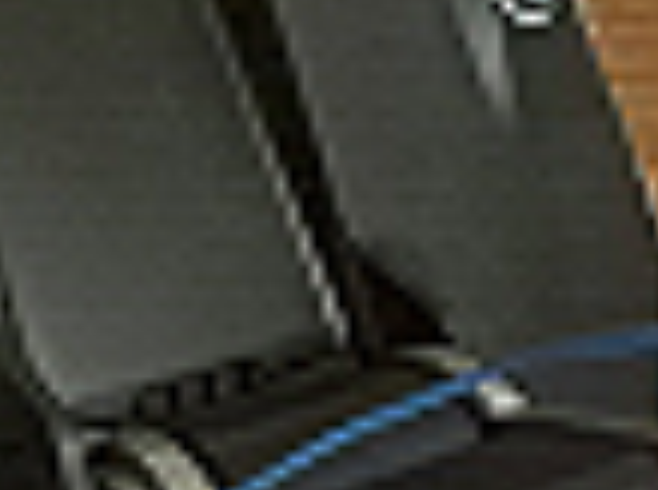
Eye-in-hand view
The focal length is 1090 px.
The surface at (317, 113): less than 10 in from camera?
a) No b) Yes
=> a)
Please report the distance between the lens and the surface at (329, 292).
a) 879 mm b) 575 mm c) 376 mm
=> b)
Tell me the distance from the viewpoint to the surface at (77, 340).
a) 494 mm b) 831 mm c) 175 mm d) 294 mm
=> a)
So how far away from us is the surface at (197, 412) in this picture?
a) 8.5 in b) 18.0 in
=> b)
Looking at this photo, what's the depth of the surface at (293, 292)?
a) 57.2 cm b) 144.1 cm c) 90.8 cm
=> a)
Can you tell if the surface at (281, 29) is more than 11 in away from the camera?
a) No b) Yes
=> b)
